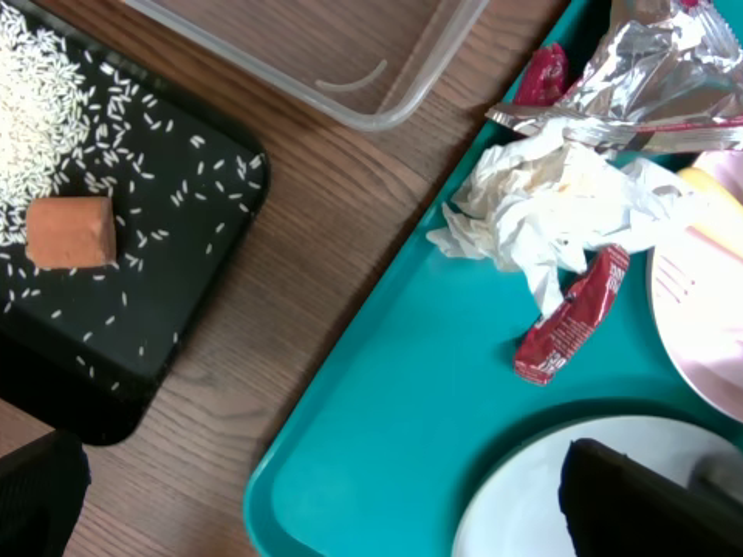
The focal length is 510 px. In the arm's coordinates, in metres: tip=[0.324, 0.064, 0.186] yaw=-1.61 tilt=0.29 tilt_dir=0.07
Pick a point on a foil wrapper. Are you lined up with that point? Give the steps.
Foil wrapper: at (672, 93)
Going straight down, the gripper lands at: (333, 282)
Offset right in the image ≈ 0.151 m
Offset up in the image ≈ 0.097 m
Image right, in the arm's axes = (cos(yaw), sin(yaw)) = (cos(-1.61), sin(-1.61)) = (-0.039, -0.999)
Image up, in the arm's axes = (-sin(yaw), cos(yaw)) = (0.999, -0.039)
Move = offset right × image right + offset up × image up = 0.151 × (-0.039, -0.999) + 0.097 × (0.999, -0.039) = (0.091, -0.155) m
Goal = tip + move = (0.324, 0.064) + (0.091, -0.155) = (0.415, -0.091) m
Distance to move = √(0.091² + (-0.155)²) = 0.180 m
Lined up (within 0.02 m)? 0.180 ≥ 0.02, so no
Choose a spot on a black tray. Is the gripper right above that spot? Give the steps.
Black tray: at (19, 353)
Going straight down, the gripper lands at: (333, 282)
Offset right in the image ≈ -0.184 m
Offset up in the image ≈ -0.045 m
Image right, in the arm's axes = (cos(yaw), sin(yaw)) = (cos(-1.61), sin(-1.61)) = (-0.039, -0.999)
Image up, in the arm's axes = (-sin(yaw), cos(yaw)) = (0.999, -0.039)
Move = offset right × image right + offset up × image up = -0.184 × (-0.039, -0.999) + (-0.045) × (0.999, -0.039) = (-0.038, 0.186) m
Goal = tip + move = (0.324, 0.064) + (-0.038, 0.186) = (0.286, 0.250) m
Distance to move = √((-0.038)² + 0.186²) = 0.190 m
Lined up (within 0.02 m)? 0.190 ≥ 0.02, so no
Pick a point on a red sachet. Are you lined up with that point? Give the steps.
Red sachet: at (559, 333)
Going straight down, the gripper lands at: (333, 282)
Offset right in the image ≈ 0.120 m
Offset up in the image ≈ -0.021 m
Image right, in the arm's axes = (cos(yaw), sin(yaw)) = (cos(-1.61), sin(-1.61)) = (-0.039, -0.999)
Image up, in the arm's axes = (-sin(yaw), cos(yaw)) = (0.999, -0.039)
Move = offset right × image right + offset up × image up = 0.120 × (-0.039, -0.999) + (-0.021) × (0.999, -0.039) = (-0.026, -0.119) m
Goal = tip + move = (0.324, 0.064) + (-0.026, -0.119) = (0.298, -0.055) m
Distance to move = √((-0.026)² + (-0.119)²) = 0.122 m
Lined up (within 0.02 m)? 0.122 ≥ 0.02, so no
